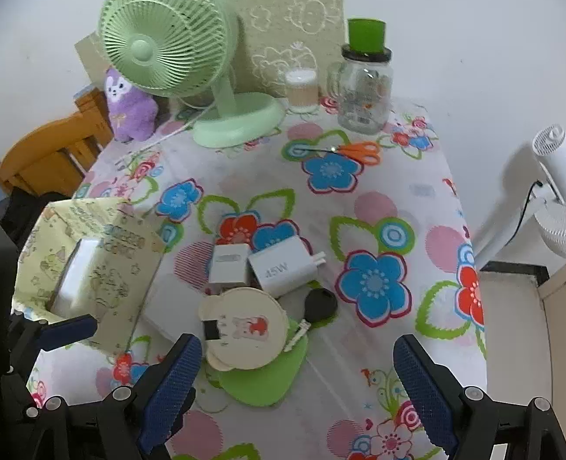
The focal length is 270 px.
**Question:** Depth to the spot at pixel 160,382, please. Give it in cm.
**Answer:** 7.2 cm.

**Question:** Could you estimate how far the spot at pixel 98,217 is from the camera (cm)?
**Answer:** 28.1 cm.

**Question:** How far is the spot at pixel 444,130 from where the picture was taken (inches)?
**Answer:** 19.7 in.

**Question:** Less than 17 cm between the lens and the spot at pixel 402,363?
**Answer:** Yes.

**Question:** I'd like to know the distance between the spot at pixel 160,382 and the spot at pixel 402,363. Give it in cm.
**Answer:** 9.4 cm.

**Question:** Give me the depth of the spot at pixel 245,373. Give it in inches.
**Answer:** 8.6 in.

